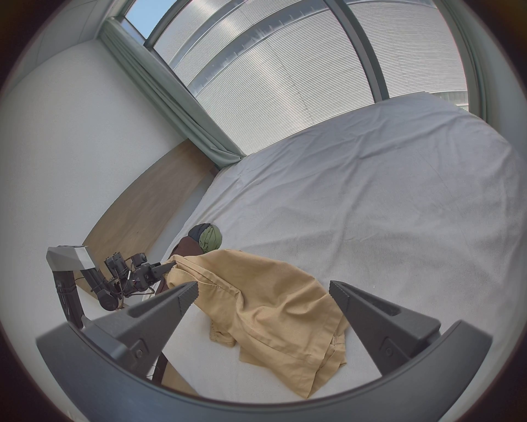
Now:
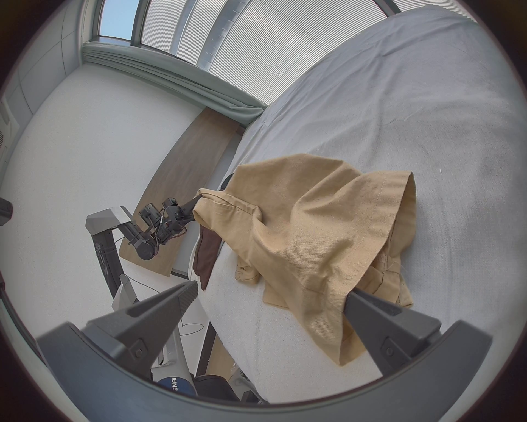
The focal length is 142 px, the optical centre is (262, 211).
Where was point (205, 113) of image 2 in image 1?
[185, 144]
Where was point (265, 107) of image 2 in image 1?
[243, 156]
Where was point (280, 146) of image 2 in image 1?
[255, 217]
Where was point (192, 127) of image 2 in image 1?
[169, 155]
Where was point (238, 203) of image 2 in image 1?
[220, 282]
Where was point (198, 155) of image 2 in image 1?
[168, 188]
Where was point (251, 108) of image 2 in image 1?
[230, 154]
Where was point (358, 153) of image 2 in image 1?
[322, 258]
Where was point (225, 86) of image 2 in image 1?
[212, 126]
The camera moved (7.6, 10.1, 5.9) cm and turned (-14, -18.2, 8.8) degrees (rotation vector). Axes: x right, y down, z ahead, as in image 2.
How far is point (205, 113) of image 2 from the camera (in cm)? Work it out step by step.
Same point in image 1: (185, 144)
Lens distortion: too large to triangulate
Depth ≈ 114.1 cm
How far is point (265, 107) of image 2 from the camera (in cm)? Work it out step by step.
Same point in image 1: (243, 156)
Lens distortion: too large to triangulate
Depth ≈ 110.6 cm
